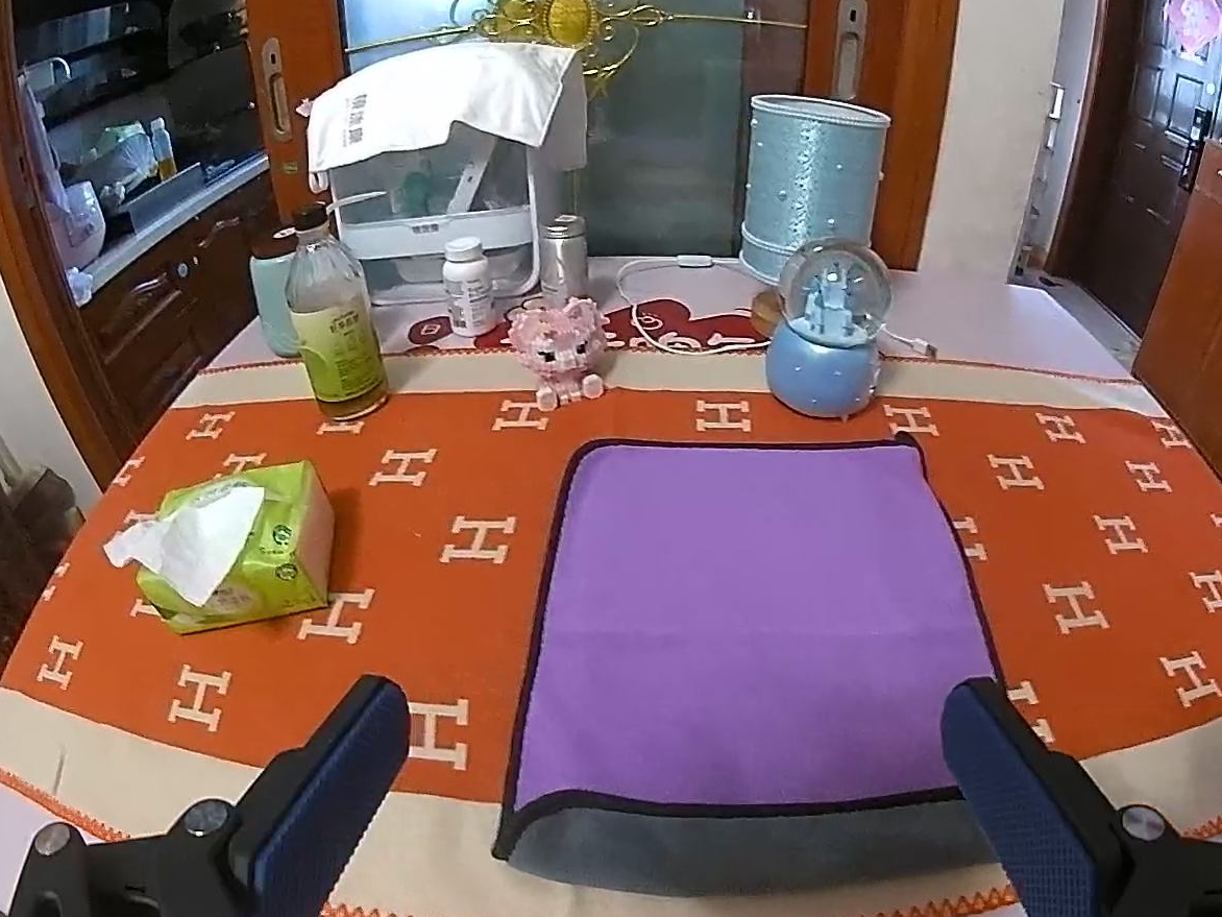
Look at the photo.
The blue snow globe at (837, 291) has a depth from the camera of 49.7 cm.
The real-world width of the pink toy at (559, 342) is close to 7.5 cm.
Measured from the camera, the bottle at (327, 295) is 45.8 cm away.
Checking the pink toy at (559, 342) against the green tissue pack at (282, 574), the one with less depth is the green tissue pack.
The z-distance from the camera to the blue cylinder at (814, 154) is 51.0 cm.
